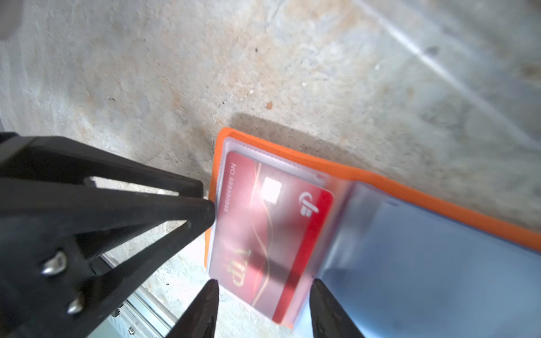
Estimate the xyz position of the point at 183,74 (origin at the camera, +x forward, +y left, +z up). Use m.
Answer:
(0.117, 0.048, 0.063)

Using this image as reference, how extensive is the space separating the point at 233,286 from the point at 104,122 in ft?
0.583

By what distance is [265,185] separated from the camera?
95 millimetres

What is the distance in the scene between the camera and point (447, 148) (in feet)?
0.226

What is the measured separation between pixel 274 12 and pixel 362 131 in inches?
2.48

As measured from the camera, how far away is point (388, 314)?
0.087 metres

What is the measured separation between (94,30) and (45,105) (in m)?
0.153

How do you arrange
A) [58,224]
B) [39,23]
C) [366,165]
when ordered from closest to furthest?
[58,224] → [366,165] → [39,23]

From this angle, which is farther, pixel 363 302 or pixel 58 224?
pixel 363 302

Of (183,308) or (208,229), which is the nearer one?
(208,229)

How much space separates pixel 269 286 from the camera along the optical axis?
0.363ft

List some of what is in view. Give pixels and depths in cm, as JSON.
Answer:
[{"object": "blue card", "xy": [424, 263], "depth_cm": 7.6}, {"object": "red card", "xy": [263, 222], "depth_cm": 10.1}]

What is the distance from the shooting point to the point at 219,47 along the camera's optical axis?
0.102 metres

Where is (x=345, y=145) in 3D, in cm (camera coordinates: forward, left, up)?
(8.5, -3.8, 1.5)

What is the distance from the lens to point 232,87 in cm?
10.4

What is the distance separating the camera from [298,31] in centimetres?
8.2

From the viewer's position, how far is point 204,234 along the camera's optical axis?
0.483 ft

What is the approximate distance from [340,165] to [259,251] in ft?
0.200
